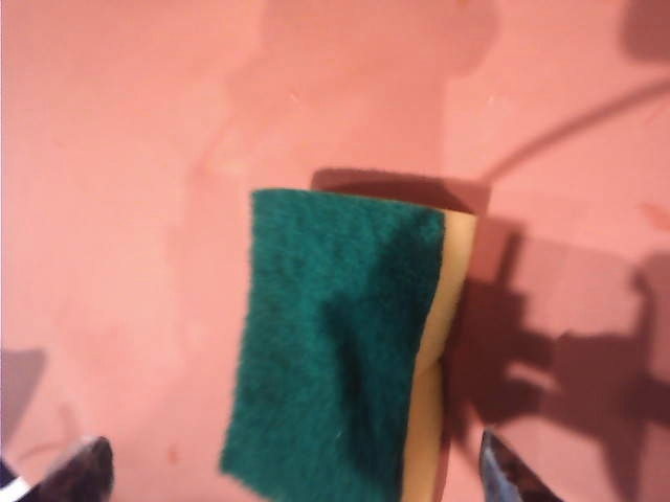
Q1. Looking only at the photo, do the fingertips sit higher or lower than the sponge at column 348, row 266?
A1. Lower

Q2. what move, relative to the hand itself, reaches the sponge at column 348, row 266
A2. Right by 1.0 cm; up by 0.1 cm; forward by 6.0 cm

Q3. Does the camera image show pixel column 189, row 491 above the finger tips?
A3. No

